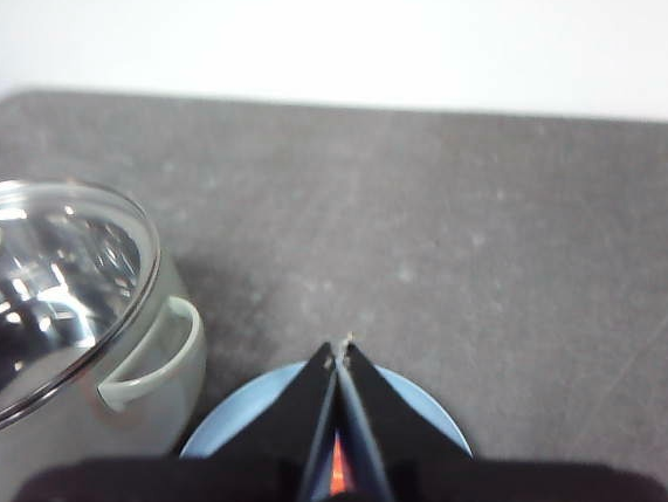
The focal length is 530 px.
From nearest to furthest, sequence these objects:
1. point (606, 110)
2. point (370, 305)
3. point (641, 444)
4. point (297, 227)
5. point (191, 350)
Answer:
point (191, 350) < point (641, 444) < point (370, 305) < point (297, 227) < point (606, 110)

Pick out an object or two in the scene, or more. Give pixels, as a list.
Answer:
- blue plate (432, 414)

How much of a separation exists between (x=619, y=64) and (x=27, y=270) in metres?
0.689

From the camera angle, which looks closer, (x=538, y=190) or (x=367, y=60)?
(x=538, y=190)

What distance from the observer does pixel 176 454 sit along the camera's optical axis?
36.8cm

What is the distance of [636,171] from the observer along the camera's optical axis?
598 mm

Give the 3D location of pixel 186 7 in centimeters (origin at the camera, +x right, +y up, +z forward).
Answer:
(-21.6, 35.7, 78.1)

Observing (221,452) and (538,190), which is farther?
(538,190)

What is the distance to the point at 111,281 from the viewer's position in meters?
0.444

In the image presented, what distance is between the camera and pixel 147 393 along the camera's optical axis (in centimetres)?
29.5

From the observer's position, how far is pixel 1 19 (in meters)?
0.889

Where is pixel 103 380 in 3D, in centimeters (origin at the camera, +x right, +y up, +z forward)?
(-12.7, -7.2, 29.2)

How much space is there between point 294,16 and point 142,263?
518mm

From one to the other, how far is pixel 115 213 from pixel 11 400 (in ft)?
0.598

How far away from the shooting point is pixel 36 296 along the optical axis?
44.9 centimetres

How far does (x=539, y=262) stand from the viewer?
1.652 feet

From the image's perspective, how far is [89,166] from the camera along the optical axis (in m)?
0.729
